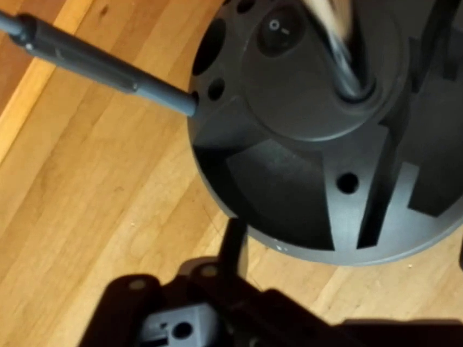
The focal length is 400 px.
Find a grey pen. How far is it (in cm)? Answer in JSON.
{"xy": [87, 55], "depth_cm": 14.4}
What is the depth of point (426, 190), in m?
0.17
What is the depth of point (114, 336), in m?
0.09
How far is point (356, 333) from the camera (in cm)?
8.9
